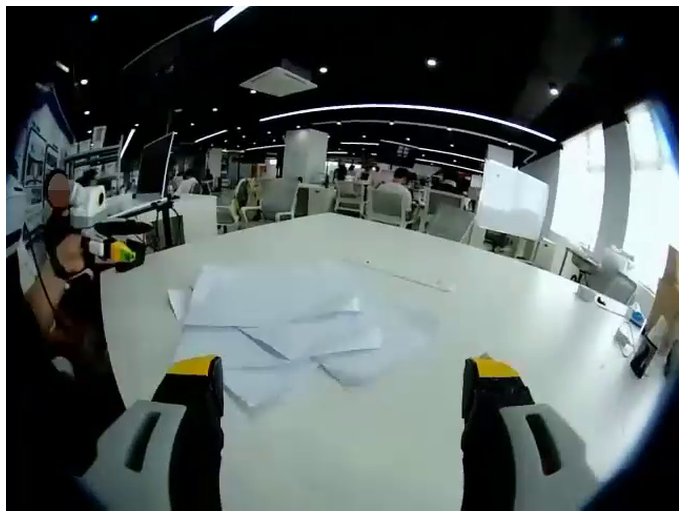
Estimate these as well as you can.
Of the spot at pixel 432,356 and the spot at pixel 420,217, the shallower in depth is the spot at pixel 432,356.
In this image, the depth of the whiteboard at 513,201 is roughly 1488 mm.
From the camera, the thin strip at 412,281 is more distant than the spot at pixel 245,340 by 242 mm.
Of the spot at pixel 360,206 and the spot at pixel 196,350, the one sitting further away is the spot at pixel 360,206.
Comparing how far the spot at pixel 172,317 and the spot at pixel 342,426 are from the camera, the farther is the spot at pixel 172,317.
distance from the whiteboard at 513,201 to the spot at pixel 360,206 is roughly 2606 mm
